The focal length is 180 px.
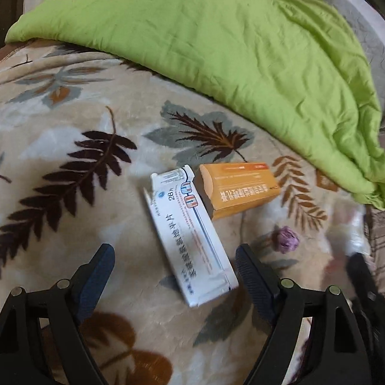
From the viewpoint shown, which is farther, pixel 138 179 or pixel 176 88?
pixel 176 88

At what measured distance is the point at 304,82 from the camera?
0.299 metres

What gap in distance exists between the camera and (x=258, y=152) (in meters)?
0.269

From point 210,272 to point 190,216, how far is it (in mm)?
50

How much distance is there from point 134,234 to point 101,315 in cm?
7.6

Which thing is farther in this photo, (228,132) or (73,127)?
(228,132)

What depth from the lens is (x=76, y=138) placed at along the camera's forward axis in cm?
15.1

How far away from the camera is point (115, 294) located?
4.66 inches

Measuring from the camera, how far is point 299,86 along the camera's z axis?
0.968 feet

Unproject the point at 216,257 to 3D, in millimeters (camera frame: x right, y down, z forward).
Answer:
(21, 55, 146)

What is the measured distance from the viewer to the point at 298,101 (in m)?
0.302

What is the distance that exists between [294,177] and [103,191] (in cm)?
29.3

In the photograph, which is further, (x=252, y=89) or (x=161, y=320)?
(x=252, y=89)

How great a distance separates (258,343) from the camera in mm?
140

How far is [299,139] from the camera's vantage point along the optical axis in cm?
29.9

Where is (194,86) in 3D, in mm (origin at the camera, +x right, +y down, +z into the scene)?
(7, -180, 273)

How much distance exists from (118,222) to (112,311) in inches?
3.02
